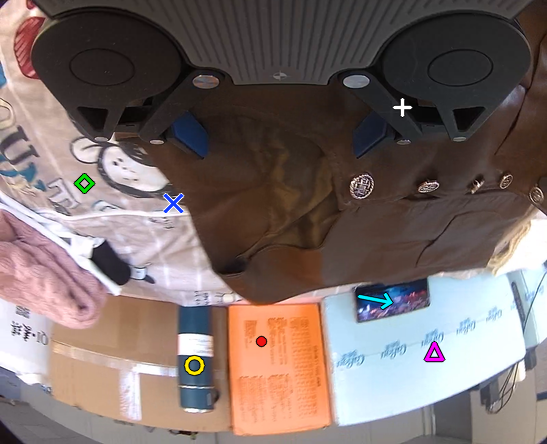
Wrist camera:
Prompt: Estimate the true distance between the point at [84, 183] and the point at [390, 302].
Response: 509 millimetres

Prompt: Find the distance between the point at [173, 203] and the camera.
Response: 204 millimetres

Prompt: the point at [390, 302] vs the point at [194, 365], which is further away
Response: the point at [390, 302]

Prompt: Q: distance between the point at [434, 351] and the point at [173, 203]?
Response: 517 millimetres

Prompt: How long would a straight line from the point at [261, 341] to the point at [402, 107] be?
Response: 500 millimetres

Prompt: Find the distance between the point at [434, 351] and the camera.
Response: 386 millimetres

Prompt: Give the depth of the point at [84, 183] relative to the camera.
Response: 169 millimetres

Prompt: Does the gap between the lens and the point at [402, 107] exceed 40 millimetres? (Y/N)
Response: Y

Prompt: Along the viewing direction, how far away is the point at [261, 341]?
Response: 471 millimetres

